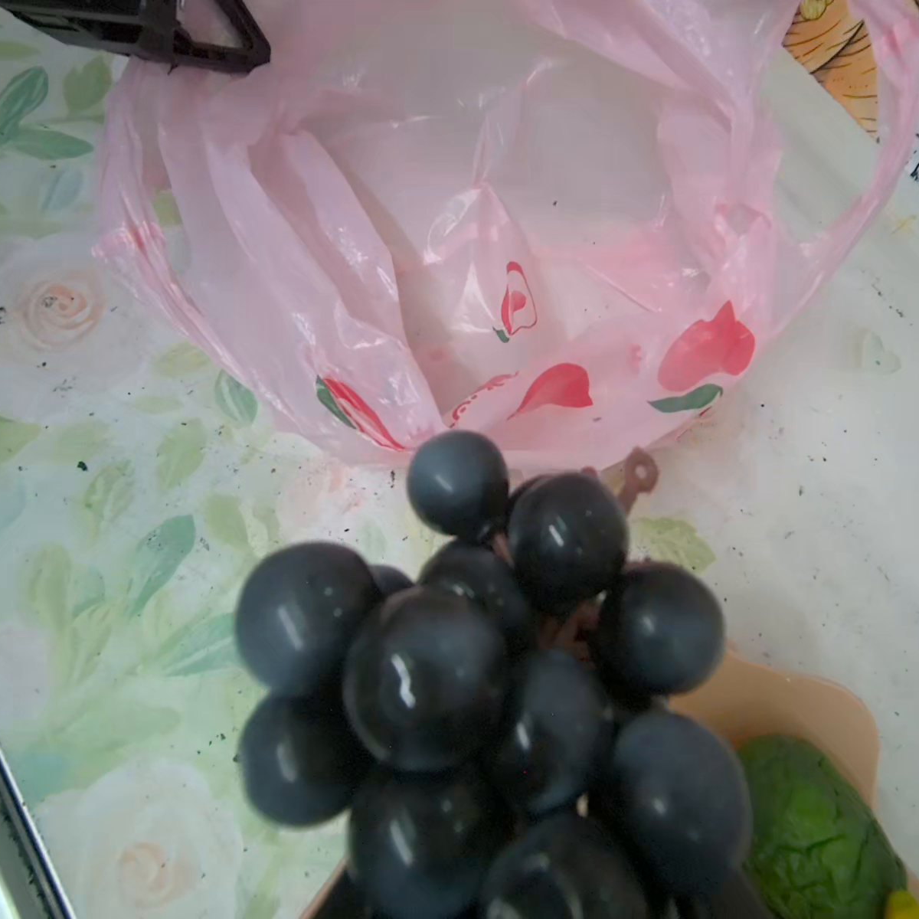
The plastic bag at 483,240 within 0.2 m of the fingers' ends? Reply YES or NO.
NO
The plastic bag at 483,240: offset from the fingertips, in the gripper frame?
0.031 m left, 0.070 m up, 0.312 m forward
